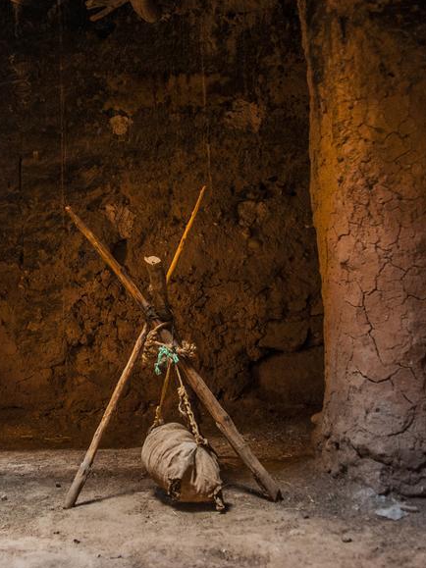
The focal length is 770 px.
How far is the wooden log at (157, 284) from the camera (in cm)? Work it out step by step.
Endpoints: (153, 255), (163, 322)
Physical span ≈ 31.6 cm
Span in the image = √((163 − 153)² + (322 − 255)²) = 68 px
Distance from the camera = focal length × physical span ÷ span in the image = 770 × 31.6 ÷ 68 = 357.8 cm
